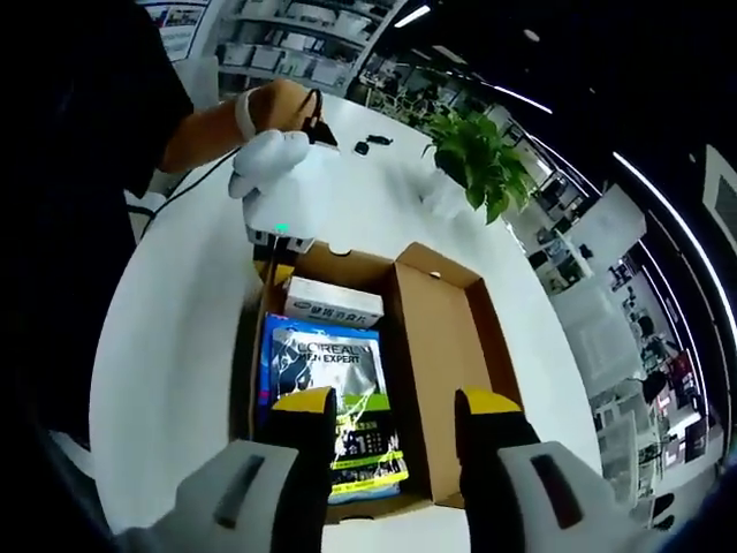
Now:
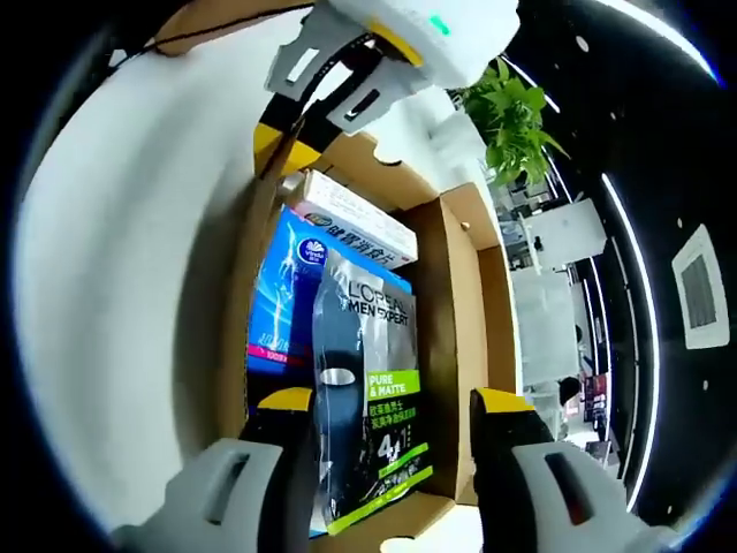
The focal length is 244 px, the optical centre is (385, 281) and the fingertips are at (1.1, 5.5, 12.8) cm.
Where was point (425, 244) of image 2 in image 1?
[393, 300]
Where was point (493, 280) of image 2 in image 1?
[481, 308]
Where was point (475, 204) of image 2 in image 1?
[431, 256]
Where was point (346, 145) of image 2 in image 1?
[308, 255]
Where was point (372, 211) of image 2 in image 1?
[337, 290]
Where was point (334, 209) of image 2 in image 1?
[309, 296]
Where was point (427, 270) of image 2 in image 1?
[394, 319]
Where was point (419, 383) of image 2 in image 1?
[389, 404]
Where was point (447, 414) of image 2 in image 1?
[413, 425]
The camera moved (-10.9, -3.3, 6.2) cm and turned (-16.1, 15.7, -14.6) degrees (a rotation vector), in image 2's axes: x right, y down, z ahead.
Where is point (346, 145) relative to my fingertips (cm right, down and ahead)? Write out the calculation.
Same point in image 1: (308, 255)
Lens distortion: large, but it mostly cancels out here
With the camera's turn undone = (308, 255) rotated by (16.1, -15.7, 14.6) degrees = (236, 139)
Shift in x = 236 - 346 = -110 px
Pixels from centre = 236 - 385 = -149 px
Depth = (focal length * move right - pixels from centre * move ahead) / shift = (244 * (-10.9) - (-149) * 6.2) / (-110) = (-2659.6 - (-923.8)) / (-110) = -1735.8 / (-110) = 15.8 cm
Right of the camera ≈ -2.9 cm
Down from the camera ≈ -10.0 cm
Offset = (right, down, depth) - fingertips = (-2.9, -10.0, 15.8) - (1.1, 5.5, 12.8) = (-4.0, -15.5, 3.0) cm
Between the fingers? no
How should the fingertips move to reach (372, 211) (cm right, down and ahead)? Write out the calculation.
Same point in image 1: (337, 290)
Lens distortion: small
With the camera's turn undone = (337, 290) rotated by (16.1, -15.7, 14.6) degrees = (267, 194)
Shift in x = 267 - 372 = -105 px
Pixels from centre = 267 - 385 = -118 px
Depth = (focal length * move right - pixels from centre * move ahead) / shift = (244 * (-10.9) - (-118) * 6.2) / (-105) = (-2659.6 - (-731.6)) / (-105) = -1928 / (-105) = 18.4 cm
Right of the camera = (x - centre x) * depth / focal length = (372 - 385) * 18.4 / 244 = -1.0 cm
Down from the camera = (y - centre y) * depth / focal length = (211 - 281) * 18.4 / 244 = -5.3 cm
Offset = (right, down, depth) - fingertips = (-1.0, -5.3, 18.4) - (1.1, 5.5, 12.8) = (-2.1, -10.8, 5.6) cm
Between the fingers? no
